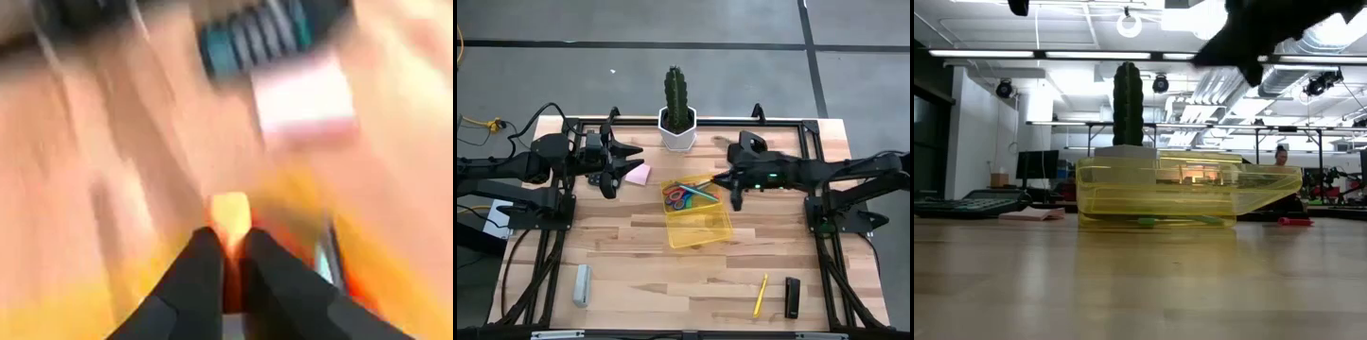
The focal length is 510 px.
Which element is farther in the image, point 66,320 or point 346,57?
point 346,57

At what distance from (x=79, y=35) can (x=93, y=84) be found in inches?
3.00

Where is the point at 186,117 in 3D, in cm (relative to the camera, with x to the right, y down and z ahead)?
(-3.9, -5.0, 47.6)

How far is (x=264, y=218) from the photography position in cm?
37.4

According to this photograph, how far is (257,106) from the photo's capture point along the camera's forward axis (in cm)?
46.3

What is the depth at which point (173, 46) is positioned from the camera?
55.6 centimetres

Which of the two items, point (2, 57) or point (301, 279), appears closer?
point (301, 279)

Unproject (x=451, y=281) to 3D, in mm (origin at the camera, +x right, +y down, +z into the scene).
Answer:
(140, 69, 329)

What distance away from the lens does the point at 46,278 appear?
0.38m

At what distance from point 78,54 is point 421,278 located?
441 millimetres

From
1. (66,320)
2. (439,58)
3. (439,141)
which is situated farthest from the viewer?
(439,58)

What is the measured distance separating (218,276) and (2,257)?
37.6 cm

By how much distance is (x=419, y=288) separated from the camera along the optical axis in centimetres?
32.9

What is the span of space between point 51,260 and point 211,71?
23.1cm

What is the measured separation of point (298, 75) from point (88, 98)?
21.6cm

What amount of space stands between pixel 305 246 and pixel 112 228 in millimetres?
155

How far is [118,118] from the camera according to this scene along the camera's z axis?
19.43 inches

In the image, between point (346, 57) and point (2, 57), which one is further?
point (2, 57)

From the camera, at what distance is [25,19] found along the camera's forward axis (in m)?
0.63

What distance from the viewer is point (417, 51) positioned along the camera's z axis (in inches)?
18.74

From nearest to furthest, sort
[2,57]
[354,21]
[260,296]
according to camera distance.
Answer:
[260,296]
[354,21]
[2,57]

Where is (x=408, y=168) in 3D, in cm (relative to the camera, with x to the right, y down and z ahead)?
(13.5, -0.1, 39.1)

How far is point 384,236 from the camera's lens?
358mm
